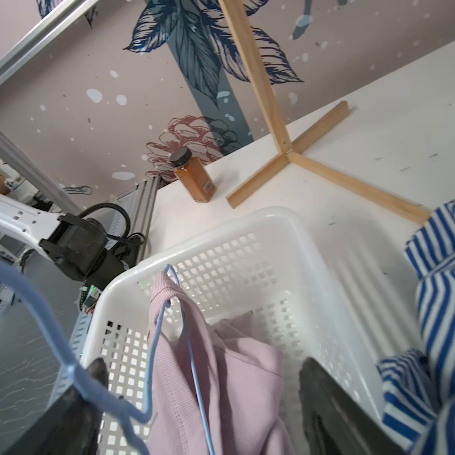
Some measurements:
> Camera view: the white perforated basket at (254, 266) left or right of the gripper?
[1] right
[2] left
1
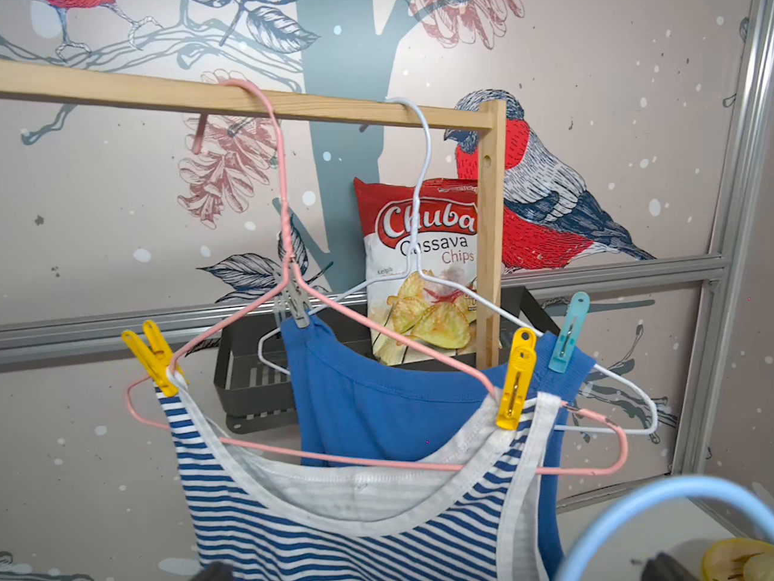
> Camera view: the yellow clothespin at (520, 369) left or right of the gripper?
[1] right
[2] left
1
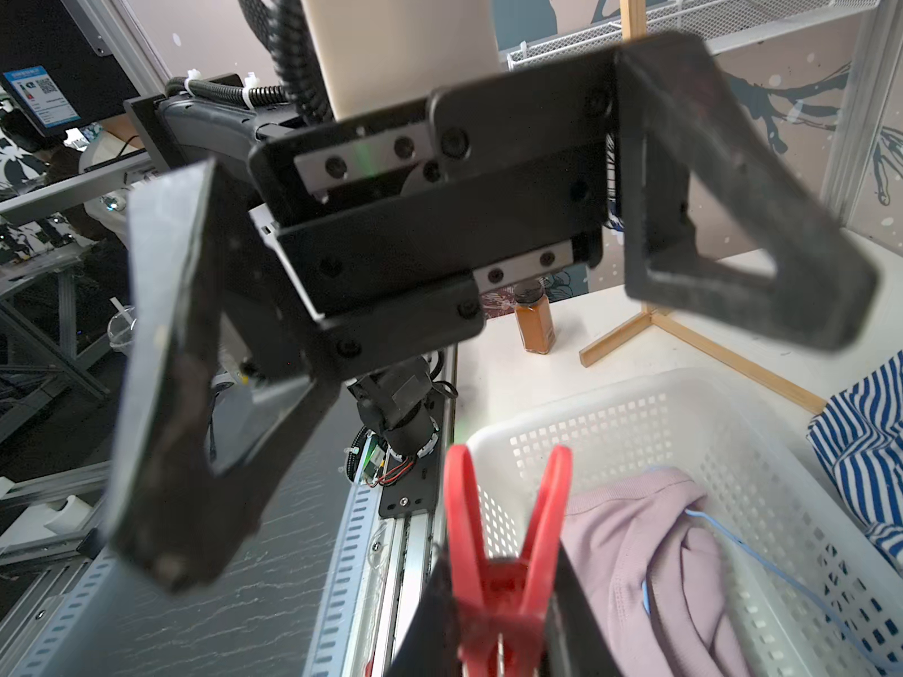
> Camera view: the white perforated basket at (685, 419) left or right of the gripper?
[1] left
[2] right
2
